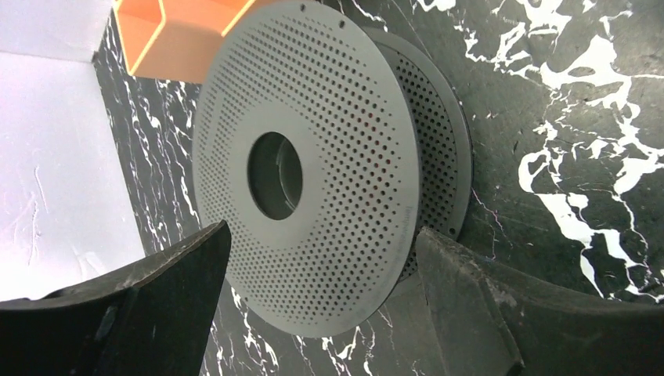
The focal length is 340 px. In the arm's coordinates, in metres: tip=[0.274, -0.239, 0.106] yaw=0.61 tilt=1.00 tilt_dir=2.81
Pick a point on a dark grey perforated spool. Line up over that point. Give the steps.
Dark grey perforated spool: at (337, 157)
Spot straight below the gripper: (355, 222)
Error right in the picture ~ -0.012 m
Error up in the picture ~ 0.032 m
Picture right, in the arm's axes = (cos(yaw), sin(yaw)) = (cos(0.61), sin(0.61)) = (0.820, 0.573)
Picture up, in the arm's axes = (-sin(yaw), cos(yaw)) = (-0.573, 0.820)
Move = error right * picture right + error up * picture up = -0.012 * (0.820, 0.573) + 0.032 * (-0.573, 0.820) = (-0.028, 0.019) m
Target = tip + move = (0.274, -0.239) + (-0.028, 0.019) = (0.246, -0.220) m
Distance to move = sqrt((-0.028)**2 + 0.019**2) = 0.034 m
Lined up to begin with (within 0.02 m)? 0.034 >= 0.02, so no
